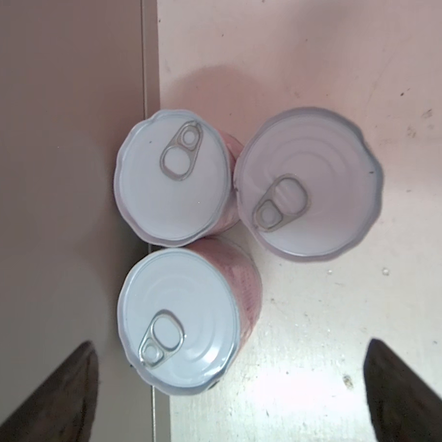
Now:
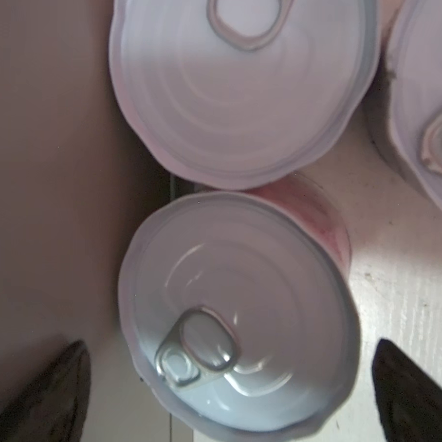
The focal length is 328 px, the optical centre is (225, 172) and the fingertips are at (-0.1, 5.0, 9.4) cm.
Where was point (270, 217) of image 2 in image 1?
[192, 259]
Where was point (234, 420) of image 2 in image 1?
[183, 383]
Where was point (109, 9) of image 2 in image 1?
[113, 162]
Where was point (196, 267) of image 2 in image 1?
[159, 291]
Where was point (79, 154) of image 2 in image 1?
[98, 236]
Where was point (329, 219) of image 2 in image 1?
[233, 261]
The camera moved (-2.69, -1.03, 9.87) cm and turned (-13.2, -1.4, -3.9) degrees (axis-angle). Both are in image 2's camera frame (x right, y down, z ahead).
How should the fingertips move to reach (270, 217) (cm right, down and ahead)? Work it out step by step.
Same point in image 1: (192, 259)
Lens distortion: small
With the camera's turn undone = (192, 259) rotated by (13.2, 1.4, 3.9) degrees = (198, 179)
Parallax in x = 198 − 270 = -72 px
Pixels from centre = 198 − 225 = -27 px
Depth = (focal length × move right − pixels from centre × move ahead) ÷ parallax = (328 × (-2.69) − (-27) × 9.87) ÷ (-72) = (-882.32 − (-266.49)) ÷ (-72) = -615.83 ÷ (-72) = 8.6 cm
Right of the camera = (x − centre x) × depth ÷ focal length = (270 − 225) × 8.6 ÷ 328 = 1.2 cm
Down from the camera = (y − centre y) × depth ÷ focal length = (217 − 172) × 8.6 ÷ 328 = 1.2 cm
Offset = (right, down, depth) − fingertips = (1.2, 1.2, 8.6) − (-0.1, 5.0, 9.4) = (1.3, -3.8, -0.8) cm
Is that point where the fingertips would close? no
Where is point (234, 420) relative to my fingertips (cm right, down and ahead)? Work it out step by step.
Same point in image 1: (183, 383)
Lens distortion: small
With the camera's turn undone = (183, 383) rotated by (13.2, 1.4, 3.9) degrees = (185, 286)
Parallax in y = 286 − 420 = -134 px
Pixels from centre = 286 − 172 = 114 px
Depth = (focal length × move down − pixels from centre × move ahead) ÷ parallax = (328 × (-1.03) − 114 × 9.87) ÷ (-134) = (-337.84 − 1125.18) ÷ (-134) = -1463.02 ÷ (-134) = 10.9 cm
Right of the camera ≈ 0.3 cm
Down from the camera ≈ 7.7 cm
Offset = (right, down, depth) − fingertips = (0.3, 7.7, 10.9) − (-0.1, 5.0, 9.4) = (0.4, 2.7, 1.5) cm
Is that point where the fingertips would close? no
